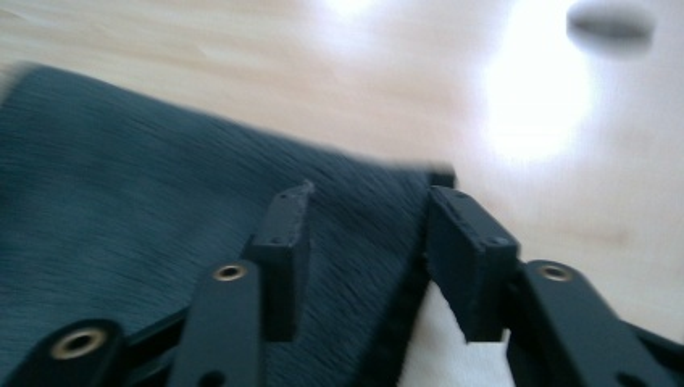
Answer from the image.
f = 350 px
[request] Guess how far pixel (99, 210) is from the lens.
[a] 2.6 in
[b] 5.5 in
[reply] [b]
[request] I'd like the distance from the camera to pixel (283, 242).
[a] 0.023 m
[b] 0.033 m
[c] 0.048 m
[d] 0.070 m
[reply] [d]
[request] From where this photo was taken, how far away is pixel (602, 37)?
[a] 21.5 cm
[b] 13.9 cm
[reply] [a]
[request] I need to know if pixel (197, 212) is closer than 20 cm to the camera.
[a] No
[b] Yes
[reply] [b]
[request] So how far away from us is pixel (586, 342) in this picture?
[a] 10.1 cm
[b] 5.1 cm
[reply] [b]
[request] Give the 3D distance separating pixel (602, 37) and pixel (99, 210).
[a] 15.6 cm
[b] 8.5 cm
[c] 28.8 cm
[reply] [c]
